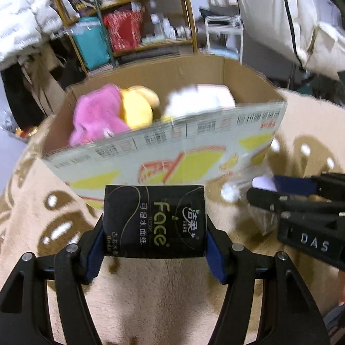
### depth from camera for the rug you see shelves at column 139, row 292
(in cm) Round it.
approximately 15 centimetres

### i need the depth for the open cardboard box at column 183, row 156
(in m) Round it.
approximately 0.16 metres

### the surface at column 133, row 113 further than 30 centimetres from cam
no

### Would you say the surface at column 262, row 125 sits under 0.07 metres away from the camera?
no

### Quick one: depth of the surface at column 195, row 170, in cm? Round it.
approximately 19 centimetres

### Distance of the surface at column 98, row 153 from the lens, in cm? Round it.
approximately 12 centimetres

